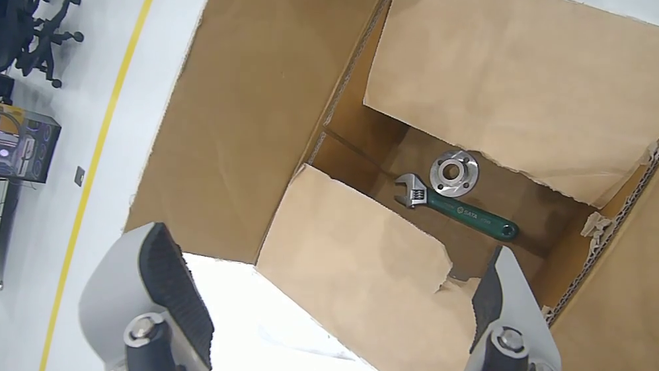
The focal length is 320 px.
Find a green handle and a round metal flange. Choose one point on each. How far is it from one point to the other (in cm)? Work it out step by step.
Green handle: pixel (485, 222), depth ≈ 35.9 cm
Round metal flange: pixel (453, 176), depth ≈ 38.4 cm
Difference in the image plane ≈ 6.3 cm
Depth difference = 38.4 − 35.9 = 2.5 cm
Distance = √(difference in the image plane² + depth difference²) = √(6.3² + 2.5²) = 6.8 cm
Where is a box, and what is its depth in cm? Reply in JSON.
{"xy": [634, 137], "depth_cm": 19.3}
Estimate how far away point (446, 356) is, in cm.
23.1
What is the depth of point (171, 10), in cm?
166.1
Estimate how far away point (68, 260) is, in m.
1.983
